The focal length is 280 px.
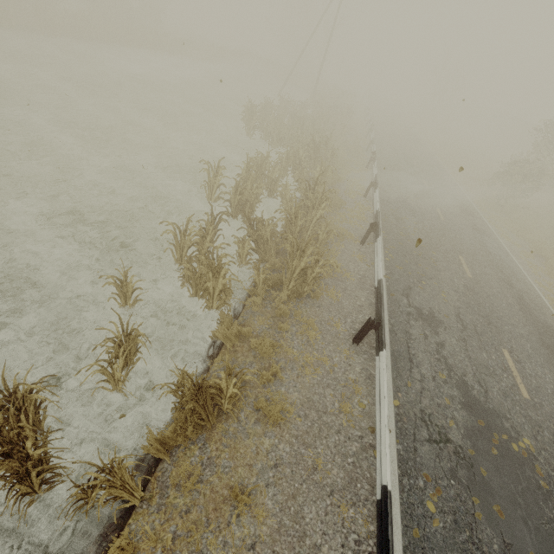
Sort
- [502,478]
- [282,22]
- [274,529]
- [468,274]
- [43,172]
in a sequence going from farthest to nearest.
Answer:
[282,22] → [468,274] → [43,172] → [502,478] → [274,529]

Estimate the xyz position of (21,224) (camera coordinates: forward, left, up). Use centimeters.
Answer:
(750, 693, 142)

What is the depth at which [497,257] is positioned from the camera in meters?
13.1

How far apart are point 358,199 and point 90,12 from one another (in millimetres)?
30286

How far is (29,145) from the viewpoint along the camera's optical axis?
34.2 ft

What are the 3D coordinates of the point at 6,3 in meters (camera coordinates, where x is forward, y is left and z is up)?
(19.41, 18.95, 19.19)

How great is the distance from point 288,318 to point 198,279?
2410 millimetres

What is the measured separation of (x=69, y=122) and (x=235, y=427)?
50.4 feet

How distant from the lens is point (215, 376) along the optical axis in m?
5.52

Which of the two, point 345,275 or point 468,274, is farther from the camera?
point 468,274

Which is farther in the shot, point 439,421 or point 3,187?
point 3,187

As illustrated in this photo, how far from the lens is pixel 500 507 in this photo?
15.8 ft

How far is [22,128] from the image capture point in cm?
1116

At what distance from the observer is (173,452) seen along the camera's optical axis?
14.6 ft

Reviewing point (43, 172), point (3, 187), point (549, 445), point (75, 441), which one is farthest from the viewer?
point (43, 172)

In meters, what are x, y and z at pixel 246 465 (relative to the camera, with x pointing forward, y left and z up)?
(4.45, 0.49, -3.03)

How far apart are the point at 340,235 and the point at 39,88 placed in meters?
17.4

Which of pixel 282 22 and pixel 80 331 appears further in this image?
pixel 282 22

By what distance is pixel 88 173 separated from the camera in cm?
1025

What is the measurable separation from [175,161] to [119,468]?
1263 centimetres

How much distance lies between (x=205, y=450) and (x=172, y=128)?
1672 cm
